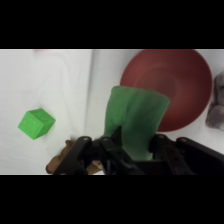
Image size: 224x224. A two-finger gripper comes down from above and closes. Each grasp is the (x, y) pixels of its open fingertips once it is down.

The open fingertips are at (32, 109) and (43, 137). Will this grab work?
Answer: Yes

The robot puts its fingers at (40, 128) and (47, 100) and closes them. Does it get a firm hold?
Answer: No

